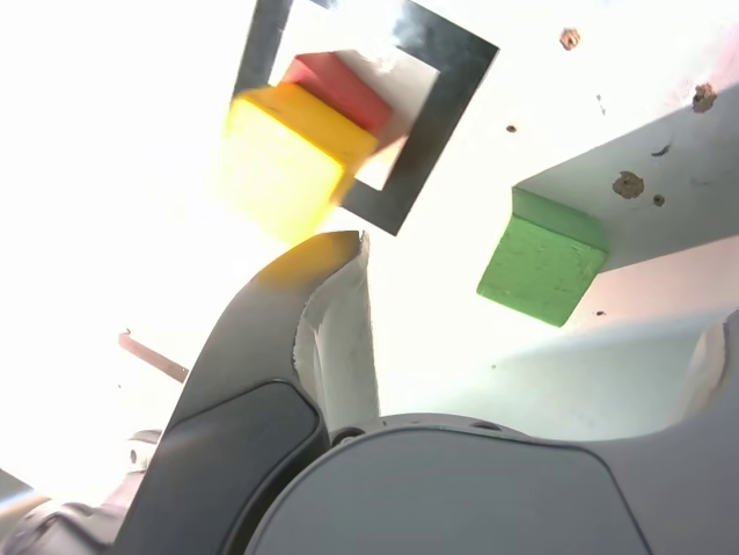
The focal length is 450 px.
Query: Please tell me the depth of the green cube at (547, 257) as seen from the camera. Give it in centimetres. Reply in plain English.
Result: The green cube at (547, 257) appears at a camera distance of 17.9 centimetres.
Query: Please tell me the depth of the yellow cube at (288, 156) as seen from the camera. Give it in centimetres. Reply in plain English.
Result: The yellow cube at (288, 156) appears at a camera distance of 14.3 centimetres.
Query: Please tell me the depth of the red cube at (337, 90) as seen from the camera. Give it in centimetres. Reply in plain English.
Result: The red cube at (337, 90) appears at a camera distance of 17.3 centimetres.
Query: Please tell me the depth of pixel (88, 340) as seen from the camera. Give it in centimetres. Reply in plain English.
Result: Pixel (88, 340) appears at a camera distance of 34.1 centimetres.
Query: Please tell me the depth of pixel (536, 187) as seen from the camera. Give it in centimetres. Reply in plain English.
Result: Pixel (536, 187) appears at a camera distance of 20.5 centimetres.
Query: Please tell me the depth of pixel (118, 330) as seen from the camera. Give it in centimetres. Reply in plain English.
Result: Pixel (118, 330) appears at a camera distance of 32.6 centimetres.
